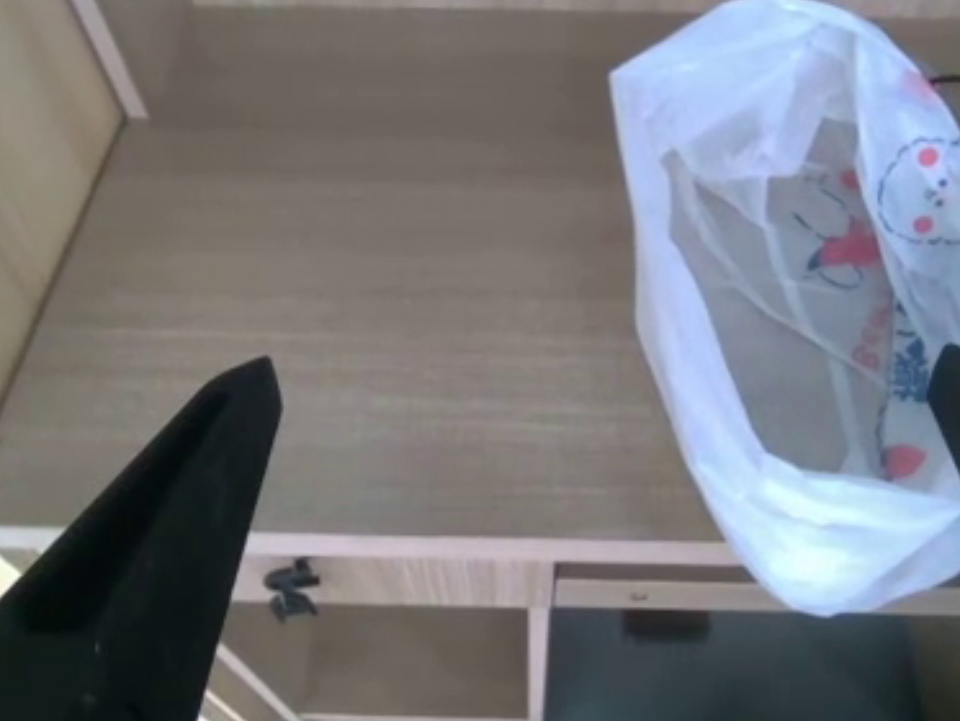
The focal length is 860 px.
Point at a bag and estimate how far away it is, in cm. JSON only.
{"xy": [819, 299], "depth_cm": 53.8}
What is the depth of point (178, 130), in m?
0.623
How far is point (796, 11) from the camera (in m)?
0.496
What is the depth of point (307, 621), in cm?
101.6
